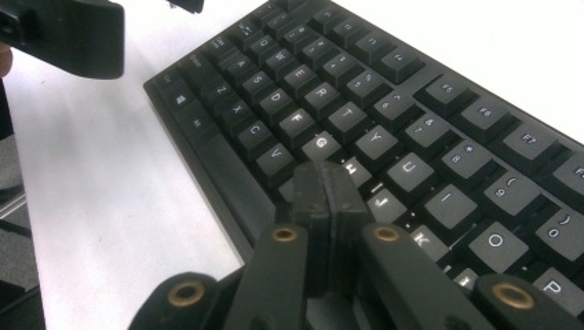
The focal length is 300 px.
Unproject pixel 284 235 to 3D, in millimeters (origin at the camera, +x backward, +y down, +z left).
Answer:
(-66, 16, 2)

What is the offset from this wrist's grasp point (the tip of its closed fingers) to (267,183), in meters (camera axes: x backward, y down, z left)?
(-0.020, 0.002, 0.019)

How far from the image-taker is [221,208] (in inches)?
5.32

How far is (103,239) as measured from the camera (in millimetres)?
156

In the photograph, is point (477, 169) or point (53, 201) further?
point (53, 201)

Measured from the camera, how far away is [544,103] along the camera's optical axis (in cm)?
14.4

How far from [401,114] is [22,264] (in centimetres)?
120.5

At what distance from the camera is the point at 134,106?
0.205 meters

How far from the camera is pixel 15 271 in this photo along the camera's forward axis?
89.5cm

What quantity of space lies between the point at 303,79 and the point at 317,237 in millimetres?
104

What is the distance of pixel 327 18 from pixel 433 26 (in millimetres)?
68

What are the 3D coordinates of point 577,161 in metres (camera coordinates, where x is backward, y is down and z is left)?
(-0.105, -0.001, -0.101)

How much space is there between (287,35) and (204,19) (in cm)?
10.4

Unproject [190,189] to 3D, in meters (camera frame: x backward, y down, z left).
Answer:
(-0.161, 0.013, 0.054)

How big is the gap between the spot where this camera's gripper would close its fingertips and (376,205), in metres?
0.025

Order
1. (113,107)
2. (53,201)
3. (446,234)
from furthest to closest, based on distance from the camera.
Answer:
(113,107) > (53,201) > (446,234)

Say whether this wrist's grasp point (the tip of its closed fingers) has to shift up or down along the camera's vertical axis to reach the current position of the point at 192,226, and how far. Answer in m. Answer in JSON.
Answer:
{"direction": "down", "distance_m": 0.024}

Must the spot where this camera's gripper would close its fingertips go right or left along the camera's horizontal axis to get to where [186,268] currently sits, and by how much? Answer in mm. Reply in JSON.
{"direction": "left", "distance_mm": 58}

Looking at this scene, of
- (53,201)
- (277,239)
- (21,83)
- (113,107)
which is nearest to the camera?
(277,239)

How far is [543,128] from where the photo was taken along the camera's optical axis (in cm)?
11.5

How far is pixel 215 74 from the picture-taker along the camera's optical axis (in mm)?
175

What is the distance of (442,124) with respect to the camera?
0.124m

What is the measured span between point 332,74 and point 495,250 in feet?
0.336

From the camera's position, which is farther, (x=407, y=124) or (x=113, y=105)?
(x=113, y=105)

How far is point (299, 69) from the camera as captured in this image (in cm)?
15.9

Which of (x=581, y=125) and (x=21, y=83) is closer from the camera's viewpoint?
(x=581, y=125)
